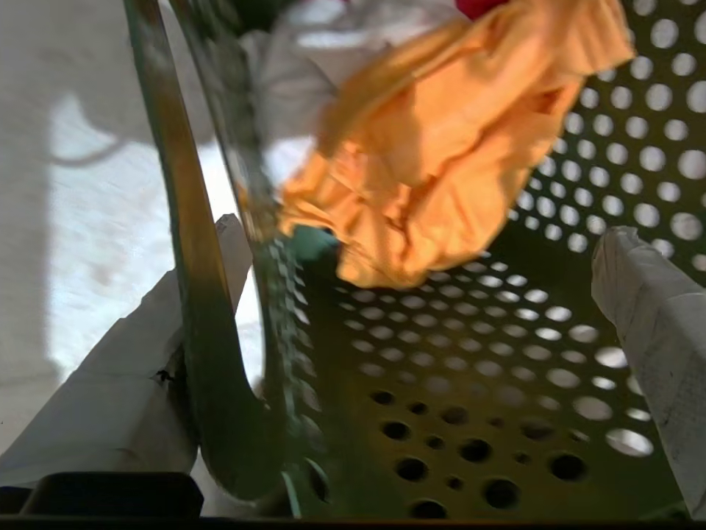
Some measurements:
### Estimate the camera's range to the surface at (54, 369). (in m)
0.442m

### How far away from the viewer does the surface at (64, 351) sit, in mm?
439mm

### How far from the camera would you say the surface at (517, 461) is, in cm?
23.2cm

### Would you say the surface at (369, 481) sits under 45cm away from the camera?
yes

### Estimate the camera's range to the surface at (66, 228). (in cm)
41.2cm

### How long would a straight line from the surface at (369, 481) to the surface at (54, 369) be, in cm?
34.6cm

